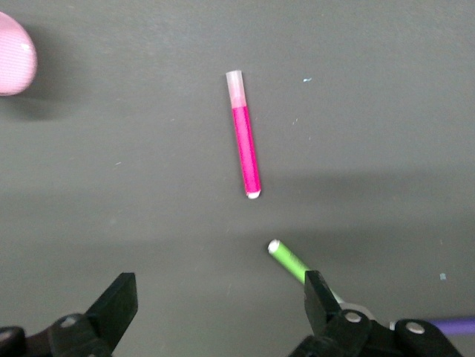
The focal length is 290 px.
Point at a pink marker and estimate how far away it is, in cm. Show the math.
Pixel: (234, 77)
Endpoints: (233, 70), (254, 197)
Size in pixels = sqrt((254 - 233)^2 + (197 - 70)^2) = 129 px
Real size: about 13.5 cm
Depth = focal length * real size / size in pixels = 290 * 13.5 / 129 = 30.3 cm
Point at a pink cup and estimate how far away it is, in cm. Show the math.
Pixel: (17, 47)
Endpoints: (18, 24), (18, 93)
Size in pixels = 93 - 24 = 69 px
Real size: about 6.5 cm
Depth = focal length * real size / size in pixels = 290 * 6.5 / 69 = 27.3 cm
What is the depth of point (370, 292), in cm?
35.5
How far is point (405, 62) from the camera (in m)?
0.288
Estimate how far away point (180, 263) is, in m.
0.350
